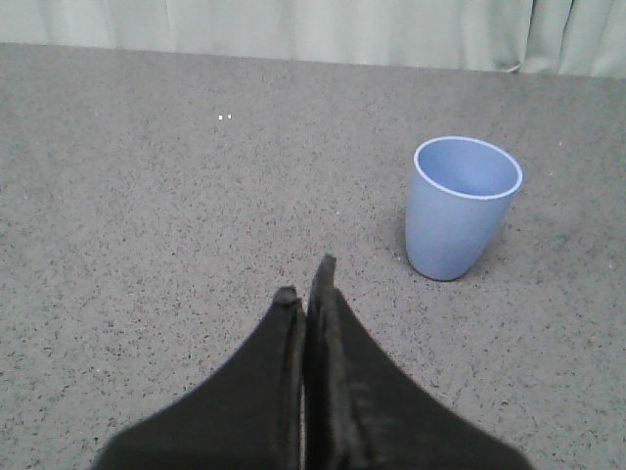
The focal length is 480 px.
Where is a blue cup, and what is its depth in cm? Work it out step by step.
Pixel: (466, 183)
Edges: (415, 269), (482, 141)
Size in the image = sqrt((482 - 415)**2 + (269 - 141)**2) = 144 px
Actual size ~ 11.9 cm
Depth = focal length * actual size / size in the image = 480 * 11.9 / 144 = 39.7 cm
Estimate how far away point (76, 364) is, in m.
0.339
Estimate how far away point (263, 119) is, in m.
0.599
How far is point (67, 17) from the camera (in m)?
0.710
